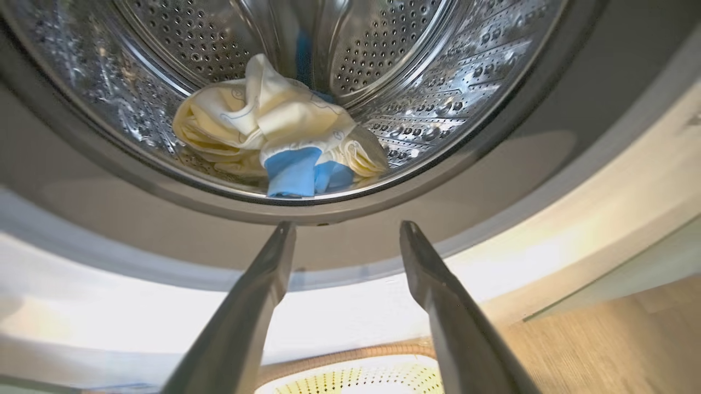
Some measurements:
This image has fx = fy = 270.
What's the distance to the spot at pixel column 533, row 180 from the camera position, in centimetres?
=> 15 centimetres.
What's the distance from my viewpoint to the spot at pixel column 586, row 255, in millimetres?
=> 199 millimetres.
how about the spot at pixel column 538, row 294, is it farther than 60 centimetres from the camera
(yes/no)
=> No.
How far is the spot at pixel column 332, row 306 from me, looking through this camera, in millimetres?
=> 231 millimetres.
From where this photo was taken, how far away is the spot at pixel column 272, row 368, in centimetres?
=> 32 centimetres.
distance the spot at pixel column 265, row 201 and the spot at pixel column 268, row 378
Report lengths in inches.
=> 9 inches.
